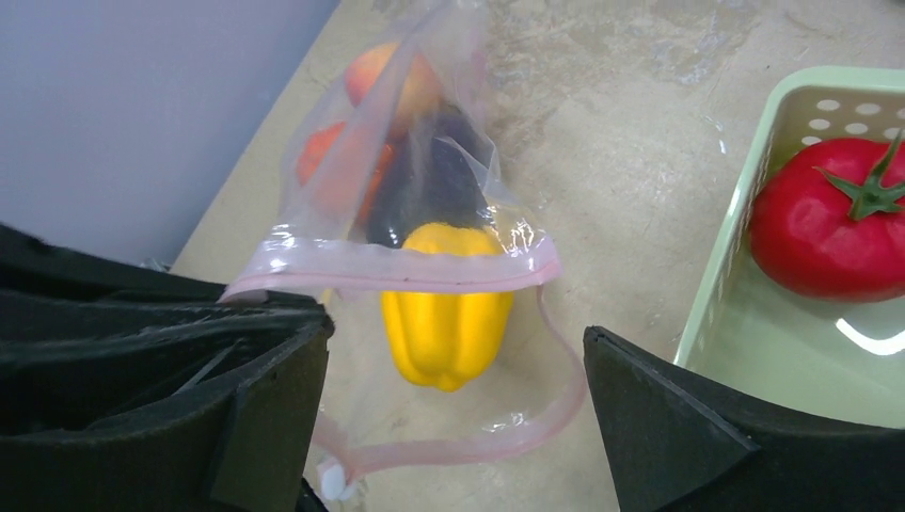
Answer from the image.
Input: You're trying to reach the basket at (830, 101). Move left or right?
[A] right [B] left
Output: A
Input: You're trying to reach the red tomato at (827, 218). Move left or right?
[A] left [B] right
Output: B
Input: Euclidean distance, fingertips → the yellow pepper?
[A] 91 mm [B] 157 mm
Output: A
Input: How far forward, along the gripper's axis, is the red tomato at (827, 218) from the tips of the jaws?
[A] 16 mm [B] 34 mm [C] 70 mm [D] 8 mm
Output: C
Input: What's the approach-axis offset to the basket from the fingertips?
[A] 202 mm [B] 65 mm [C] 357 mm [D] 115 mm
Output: D
